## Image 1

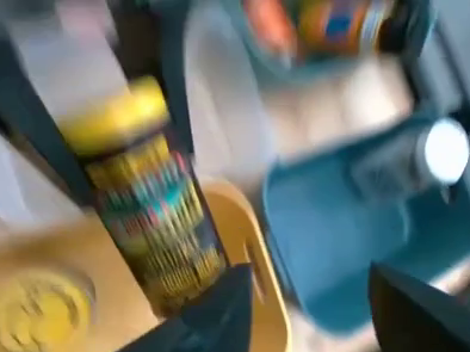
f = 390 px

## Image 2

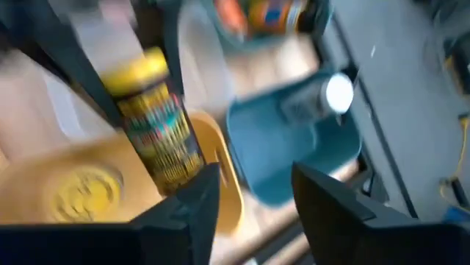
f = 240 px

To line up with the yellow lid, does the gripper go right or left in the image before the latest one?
left

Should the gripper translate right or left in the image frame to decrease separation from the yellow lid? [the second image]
left

